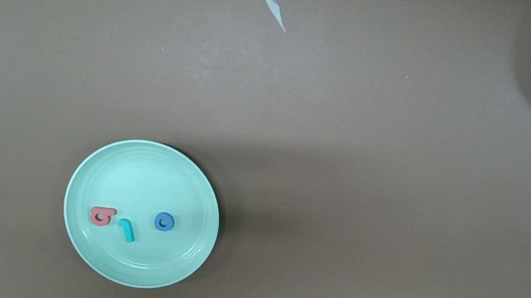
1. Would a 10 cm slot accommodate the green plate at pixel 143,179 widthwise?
No
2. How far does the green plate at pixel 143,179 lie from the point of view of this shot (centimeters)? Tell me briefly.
The camera sees the green plate at pixel 143,179 at a depth of 46.6 cm.
